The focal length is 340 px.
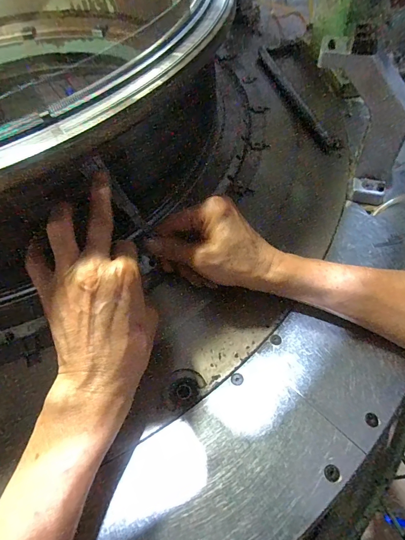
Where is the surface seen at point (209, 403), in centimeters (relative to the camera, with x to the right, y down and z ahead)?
(0.6, 11.7, 30.2)

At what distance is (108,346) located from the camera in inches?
9.87

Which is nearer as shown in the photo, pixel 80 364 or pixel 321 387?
pixel 80 364

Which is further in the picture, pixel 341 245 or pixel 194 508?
pixel 341 245

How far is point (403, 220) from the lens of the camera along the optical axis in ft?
1.324

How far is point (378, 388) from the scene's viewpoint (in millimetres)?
299

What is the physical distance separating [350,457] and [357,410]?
0.038 metres

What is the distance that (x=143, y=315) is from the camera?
272mm

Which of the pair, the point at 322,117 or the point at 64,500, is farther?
the point at 322,117

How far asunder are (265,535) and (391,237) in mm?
317

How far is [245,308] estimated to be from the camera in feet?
1.148

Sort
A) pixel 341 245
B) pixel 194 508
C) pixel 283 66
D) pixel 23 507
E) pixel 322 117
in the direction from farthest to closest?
1. pixel 283 66
2. pixel 322 117
3. pixel 341 245
4. pixel 194 508
5. pixel 23 507

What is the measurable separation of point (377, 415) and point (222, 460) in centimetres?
13.4

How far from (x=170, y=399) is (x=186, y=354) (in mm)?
43

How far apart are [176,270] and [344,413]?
0.200 metres

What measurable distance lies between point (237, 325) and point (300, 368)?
0.070m

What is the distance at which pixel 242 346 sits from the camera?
1.077ft

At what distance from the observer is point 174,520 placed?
0.841ft

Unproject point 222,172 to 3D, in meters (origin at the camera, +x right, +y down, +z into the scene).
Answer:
(0.027, -0.130, 0.459)

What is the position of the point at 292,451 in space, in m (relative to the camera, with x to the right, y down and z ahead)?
(0.073, 0.147, 0.279)

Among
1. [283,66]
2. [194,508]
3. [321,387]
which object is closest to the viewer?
[194,508]

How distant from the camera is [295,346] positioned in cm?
32.5

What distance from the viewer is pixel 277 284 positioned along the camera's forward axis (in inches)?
12.27
